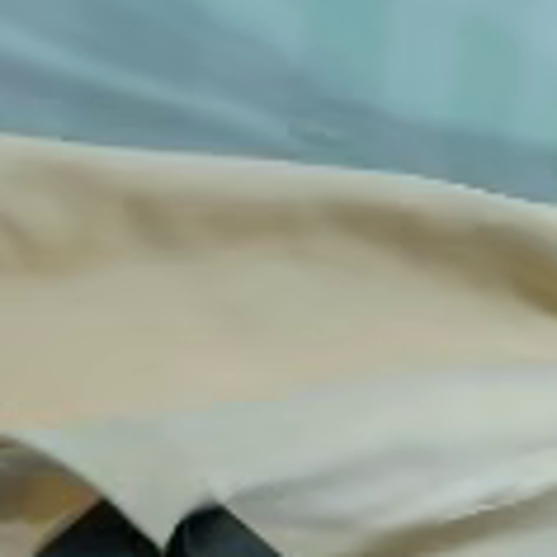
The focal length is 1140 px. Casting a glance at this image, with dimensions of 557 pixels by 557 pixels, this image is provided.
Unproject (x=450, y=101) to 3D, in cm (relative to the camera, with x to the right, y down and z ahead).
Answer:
(5.6, -5.8, 38.3)

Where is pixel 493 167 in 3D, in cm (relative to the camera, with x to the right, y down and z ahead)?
(7.4, -3.8, 40.4)

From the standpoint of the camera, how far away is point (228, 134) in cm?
31.0

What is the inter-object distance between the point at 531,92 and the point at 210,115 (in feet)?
0.519

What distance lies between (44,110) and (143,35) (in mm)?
36

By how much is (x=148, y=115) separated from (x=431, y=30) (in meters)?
0.123

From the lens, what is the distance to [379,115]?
35.7 centimetres

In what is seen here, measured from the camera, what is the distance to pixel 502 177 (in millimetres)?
409

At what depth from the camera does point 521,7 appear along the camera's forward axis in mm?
410

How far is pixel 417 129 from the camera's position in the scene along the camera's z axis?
37.1 cm

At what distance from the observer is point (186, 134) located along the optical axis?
29.9 cm

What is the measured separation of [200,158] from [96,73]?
36 millimetres

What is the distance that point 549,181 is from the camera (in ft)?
1.420

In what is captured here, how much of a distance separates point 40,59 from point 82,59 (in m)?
0.012

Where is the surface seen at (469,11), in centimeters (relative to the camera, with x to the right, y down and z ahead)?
(6.3, -8.8, 38.7)

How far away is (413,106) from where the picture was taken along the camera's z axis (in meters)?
0.368

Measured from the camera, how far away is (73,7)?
0.885 ft
